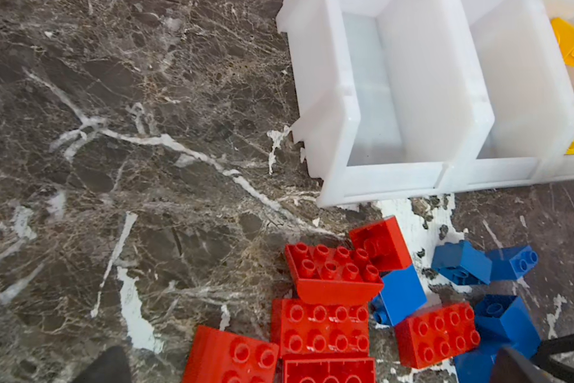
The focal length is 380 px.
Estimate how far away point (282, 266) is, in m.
0.26
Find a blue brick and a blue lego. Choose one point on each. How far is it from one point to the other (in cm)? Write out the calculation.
Blue brick: pixel (514, 261), depth ≈ 31.0 cm
Blue lego: pixel (401, 296), depth ≈ 27.9 cm
Difference across the image ≈ 10.1 cm
Depth difference = 31.0 − 27.9 = 3.1 cm
Total distance = √(difference across the image² + depth difference²) = √(10.1² + 3.1²) = 10.6 cm
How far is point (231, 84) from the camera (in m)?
0.28
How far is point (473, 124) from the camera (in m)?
0.28
